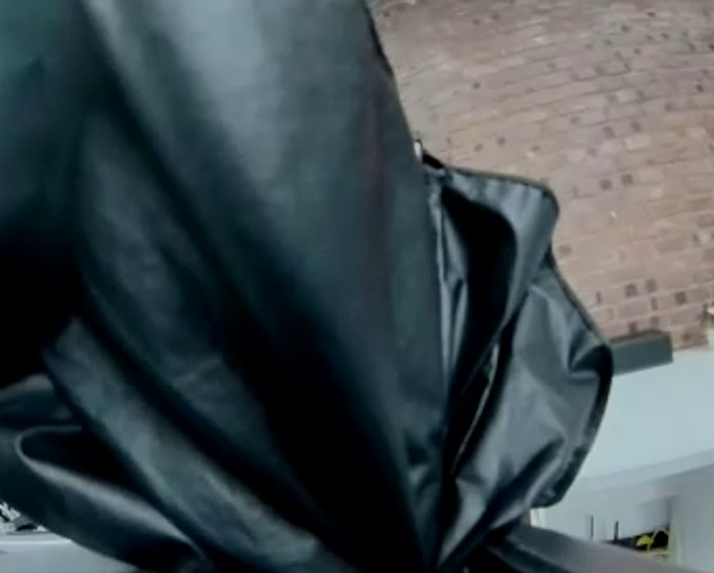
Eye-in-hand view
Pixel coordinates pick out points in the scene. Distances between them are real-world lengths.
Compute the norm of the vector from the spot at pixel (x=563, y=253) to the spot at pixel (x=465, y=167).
approximately 438 mm
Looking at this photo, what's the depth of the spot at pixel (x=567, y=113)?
approximately 948 mm
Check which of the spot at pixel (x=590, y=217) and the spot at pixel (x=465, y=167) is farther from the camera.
the spot at pixel (x=465, y=167)
